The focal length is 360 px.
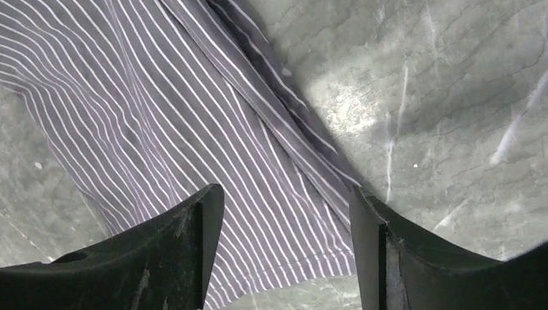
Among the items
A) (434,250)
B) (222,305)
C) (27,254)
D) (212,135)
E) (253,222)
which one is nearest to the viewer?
(434,250)

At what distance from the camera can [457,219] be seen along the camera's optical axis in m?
0.171

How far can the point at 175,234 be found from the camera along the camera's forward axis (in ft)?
0.323

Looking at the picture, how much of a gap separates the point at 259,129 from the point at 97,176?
0.143 m

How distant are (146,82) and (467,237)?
18.3 centimetres

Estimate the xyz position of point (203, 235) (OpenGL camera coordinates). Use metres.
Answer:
(-0.024, -0.027, -0.125)

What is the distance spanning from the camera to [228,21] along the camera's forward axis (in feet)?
0.514

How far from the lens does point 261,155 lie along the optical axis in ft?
0.633

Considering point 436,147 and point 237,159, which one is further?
point 237,159

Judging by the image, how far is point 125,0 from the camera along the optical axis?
16.9cm

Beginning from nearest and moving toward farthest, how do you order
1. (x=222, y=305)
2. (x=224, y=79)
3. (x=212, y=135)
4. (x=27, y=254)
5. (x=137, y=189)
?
(x=224, y=79)
(x=212, y=135)
(x=137, y=189)
(x=222, y=305)
(x=27, y=254)

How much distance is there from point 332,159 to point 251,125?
0.044 metres

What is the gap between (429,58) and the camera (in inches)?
5.24

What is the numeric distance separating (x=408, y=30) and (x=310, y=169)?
0.083 meters

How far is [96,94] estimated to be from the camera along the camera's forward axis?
0.698 ft

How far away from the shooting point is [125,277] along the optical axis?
2.77 inches

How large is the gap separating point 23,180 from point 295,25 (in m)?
0.273

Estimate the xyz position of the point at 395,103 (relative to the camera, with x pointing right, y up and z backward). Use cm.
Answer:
(5.2, 2.2, -14.9)

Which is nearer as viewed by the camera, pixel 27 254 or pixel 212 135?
pixel 212 135

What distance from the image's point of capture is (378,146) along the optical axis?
164 millimetres

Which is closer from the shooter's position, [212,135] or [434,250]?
[434,250]

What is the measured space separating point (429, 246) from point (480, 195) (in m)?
0.101

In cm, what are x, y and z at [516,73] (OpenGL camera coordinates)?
(8.9, 3.0, -12.5)
